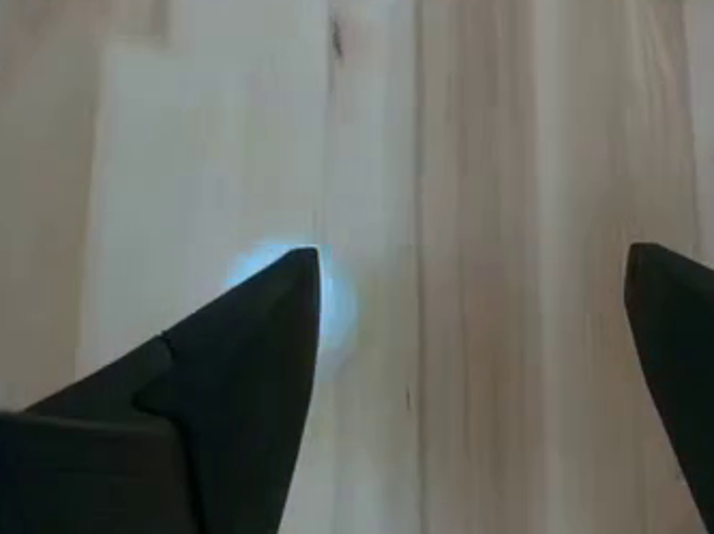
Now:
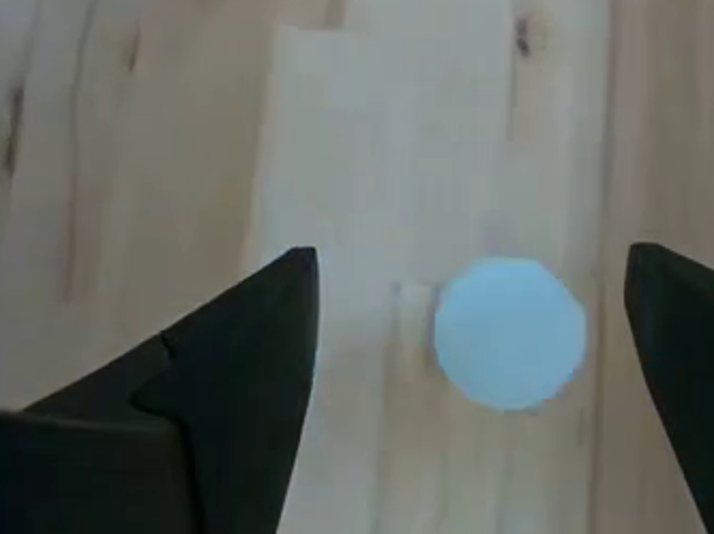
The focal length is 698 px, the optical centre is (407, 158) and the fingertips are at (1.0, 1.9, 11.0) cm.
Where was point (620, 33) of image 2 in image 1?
[426, 29]
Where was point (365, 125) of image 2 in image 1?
[193, 136]
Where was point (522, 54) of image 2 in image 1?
[337, 56]
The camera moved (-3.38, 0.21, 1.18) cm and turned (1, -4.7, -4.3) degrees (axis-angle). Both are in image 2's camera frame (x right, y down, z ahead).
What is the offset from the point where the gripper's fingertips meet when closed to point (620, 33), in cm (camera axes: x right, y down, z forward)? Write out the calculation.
In image 1: (426, 29)
Lens distortion: small
Corrected for the turn = (426, 29) rotated by (-1, 4.7, 4.3) degrees = (493, 45)
Shift in x = 493 - 620 = -127 px
Pixels from centre = 493 - 407 = 86 px
Depth = (focal length * move right - pixels from centre * move ahead) / shift = (698 * (-3.38) - 86 * 1.18) / (-127) = (-2359.24 - 101.48) / (-127) = -2460.72 / (-127) = 19.4 cm
Right of the camera = (x - centre x) * depth / focal length = (620 - 407) * 19.4 / 698 = 5.9 cm
Down from the camera = (y - centre y) * depth / focal length = (33 - 158) * 19.4 / 698 = -3.5 cm
Offset = (right, down, depth) - fingertips = (5.9, -3.5, 19.4) - (1.0, 1.9, 11.0) = (4.9, -5.4, 8.4) cm
Between the fingers? no
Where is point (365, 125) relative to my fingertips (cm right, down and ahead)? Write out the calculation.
In image 1: (193, 136)
Lens distortion: small
Corrected for the turn = (193, 136) rotated by (-1, 4.7, 4.3) degrees = (256, 135)
Shift in x = 256 - 365 = -109 px
Pixels from centre = 256 - 407 = -151 px
Depth = (focal length * move right - pixels from centre * move ahead) / shift = (698 * (-3.38) - (-151) * 1.18) / (-109) = (-2359.24 - (-178.18)) / (-109) = -2181.06 / (-109) = 20.0 cm
Right of the camera = (x - centre x) * depth / focal length = (365 - 407) * 20.0 / 698 = -1.2 cm
Down from the camera = (y - centre y) * depth / focal length = (125 - 158) * 20.0 / 698 = -0.9 cm
Offset = (right, down, depth) - fingertips = (-1.2, -0.9, 20.0) - (1.0, 1.9, 11.0) = (-2.2, -2.8, 9.0) cm
Between the fingers? no
